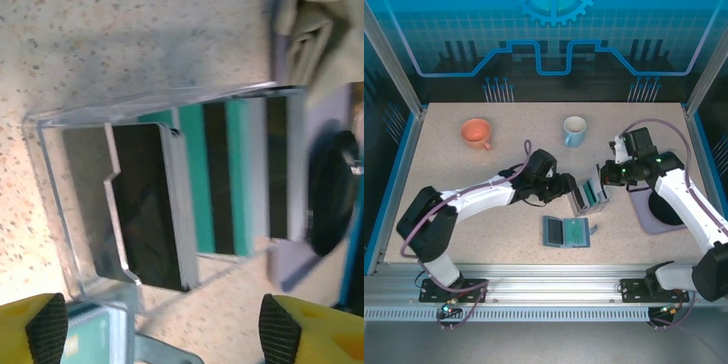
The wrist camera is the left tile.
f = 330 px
Query: I need to know: is the beige cloth at (344, 30) over 4 inches from the camera? Answer yes or no.
Result: Yes
Query: For the log: distance between the point at (84, 62) and the beige cloth at (344, 30)?
Result: It's about 8.0 inches.
Query: Give me the depth of the point at (323, 171).
Result: Looks like 14.7 inches.
Query: i need the depth for the point at (222, 335)
Result: Looks like 12.3 inches.
Query: Answer this for the image: the point at (302, 246) closer to the camera than the point at (330, 283)? Answer yes or no.
Result: Yes
Query: What's the distance to the point at (84, 62) from the camera position?
Result: About 6.6 inches from the camera.
Query: Is the point at (83, 71) further away from the camera than the point at (237, 86)? Answer yes or no.
Result: No
Query: distance the point at (222, 335) and the point at (330, 283)
Result: It's about 10.8 inches.
